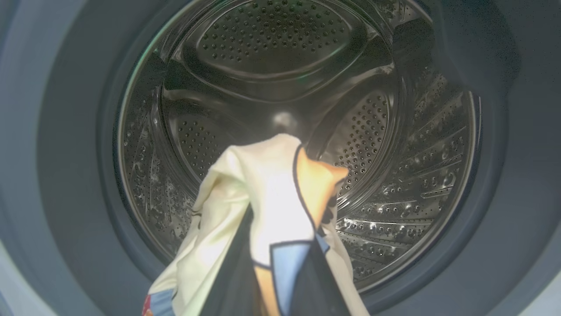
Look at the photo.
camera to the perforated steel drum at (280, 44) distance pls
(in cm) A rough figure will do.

Approx. 39 cm

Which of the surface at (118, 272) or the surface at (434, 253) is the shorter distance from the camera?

The surface at (118, 272)

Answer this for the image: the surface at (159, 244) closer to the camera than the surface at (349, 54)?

Yes

